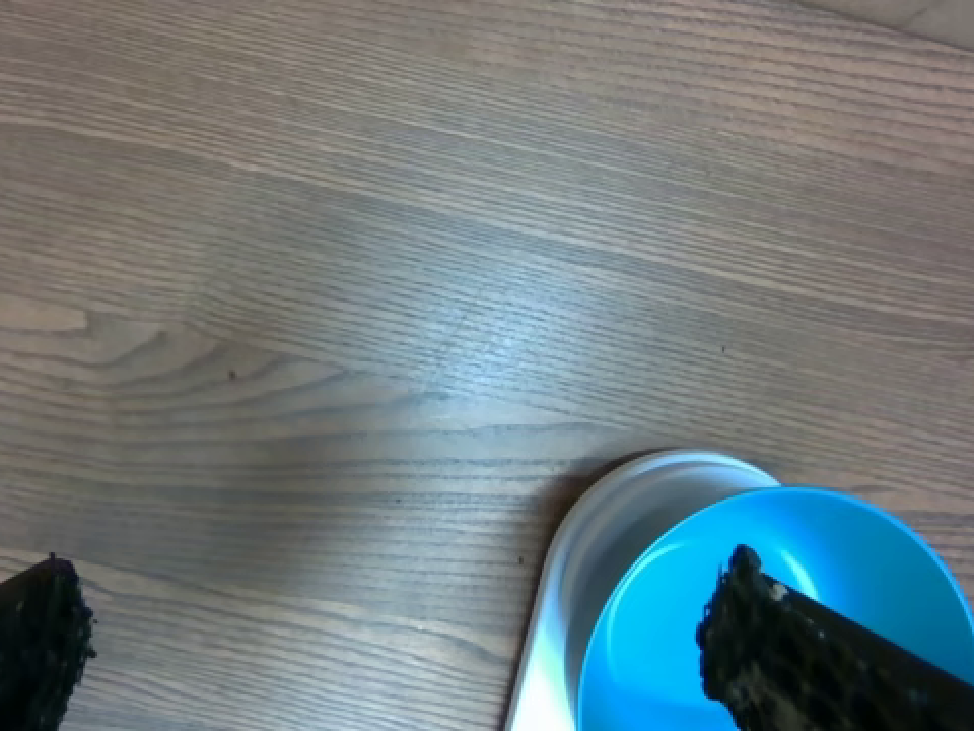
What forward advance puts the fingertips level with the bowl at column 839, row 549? 16.0cm
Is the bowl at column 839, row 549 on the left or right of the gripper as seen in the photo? right
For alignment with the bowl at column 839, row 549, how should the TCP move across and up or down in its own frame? right 19.5cm, down 13.3cm
